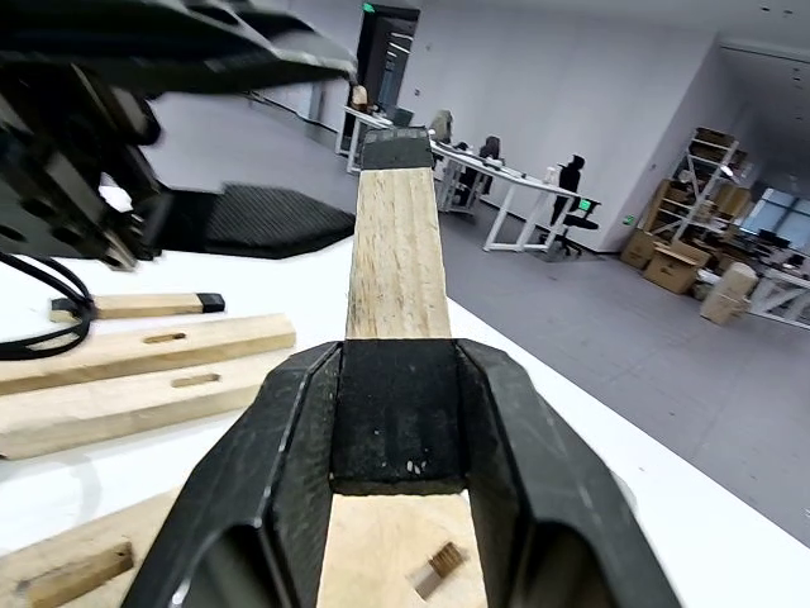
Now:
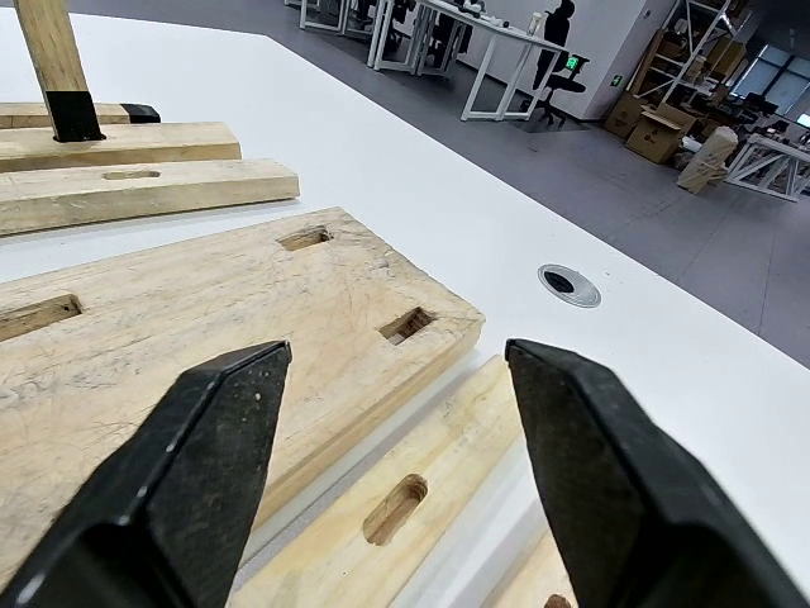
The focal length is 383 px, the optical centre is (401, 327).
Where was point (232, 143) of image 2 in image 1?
[290, 333]
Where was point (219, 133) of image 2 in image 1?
[280, 324]
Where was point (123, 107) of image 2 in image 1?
[197, 296]
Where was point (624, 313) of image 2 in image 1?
[662, 522]
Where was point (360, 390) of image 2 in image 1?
out of view
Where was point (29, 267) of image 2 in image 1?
[91, 483]
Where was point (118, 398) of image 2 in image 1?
out of view
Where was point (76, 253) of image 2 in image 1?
[134, 465]
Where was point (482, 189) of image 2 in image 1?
hidden
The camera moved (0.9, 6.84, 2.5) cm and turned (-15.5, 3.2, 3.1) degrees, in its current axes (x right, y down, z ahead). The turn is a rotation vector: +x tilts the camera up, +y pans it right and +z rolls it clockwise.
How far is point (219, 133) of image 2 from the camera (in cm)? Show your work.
Match in image 1: (280, 324)
Lens distortion: small
Corrected for the turn = (280, 324) rotated by (15.5, -3.2, -3.1) degrees = (248, 224)
Disparity in y = 224 − 133 = 91 px
Pixels from centre = 224 − 327 = -103 px
Depth = (focal length × move down − pixels from centre × move ahead) / disparity = (383 × 6.84 − (-103) × 2.5) / 91 = (2619.72 − (-257.5)) / 91 = 2877.22 / 91 = 31.6 cm
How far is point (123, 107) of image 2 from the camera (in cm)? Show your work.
Match in image 1: (197, 296)
Lens distortion: small
Corrected for the turn = (197, 296) rotated by (15.5, -3.2, -3.1) degrees = (151, 197)
Disparity in y = 197 − 107 = 90 px
Pixels from centre = 197 − 327 = -130 px
Depth = (focal length × move down − pixels from centre × move ahead) / disparity = (383 × 6.84 − (-130) × 2.5) / 90 = (2619.72 − (-325)) / 90 = 2944.72 / 90 = 32.7 cm
